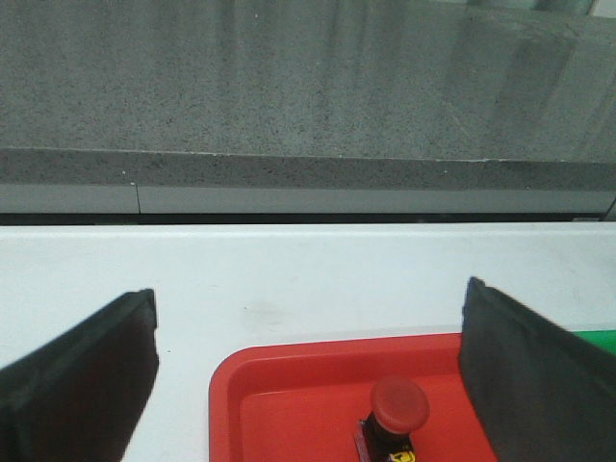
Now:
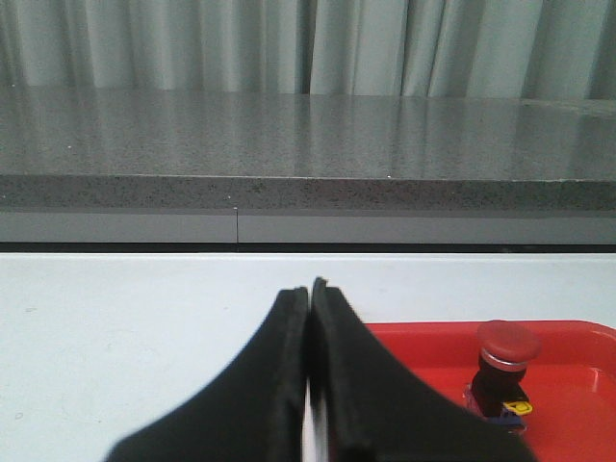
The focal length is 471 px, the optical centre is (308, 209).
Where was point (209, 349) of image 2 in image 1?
hidden
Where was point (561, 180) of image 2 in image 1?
[485, 160]
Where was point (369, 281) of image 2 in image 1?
[281, 266]
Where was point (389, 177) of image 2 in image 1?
[308, 154]
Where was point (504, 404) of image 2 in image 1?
[391, 455]
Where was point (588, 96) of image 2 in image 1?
[534, 6]
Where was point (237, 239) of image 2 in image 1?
[138, 211]
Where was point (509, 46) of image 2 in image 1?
out of view
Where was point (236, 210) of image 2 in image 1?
[134, 185]
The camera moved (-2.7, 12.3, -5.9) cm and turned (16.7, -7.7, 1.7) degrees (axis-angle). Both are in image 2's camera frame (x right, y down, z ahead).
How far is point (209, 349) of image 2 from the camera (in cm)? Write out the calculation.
Match in image 1: hidden, so can't triangulate
Estimated depth: about 40.8 cm
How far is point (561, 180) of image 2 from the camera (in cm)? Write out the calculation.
Match in image 1: (485, 160)
Lens distortion: small
Corrected for the turn = (485, 160) rotated by (-16.7, 7.7, -1.7) degrees = (565, 293)
Parallax in y = 293 - 180 = 113 px
Pixels from centre = 293 - 209 = 84 px
Depth = (focal length * move down - pixels from centre * move ahead) / parallax = (471 * 12.3 - 84 * (-5.9)) / 113 = (5793.3 - (-495.6)) / 113 = 6288.9 / 113 = 55.7 cm
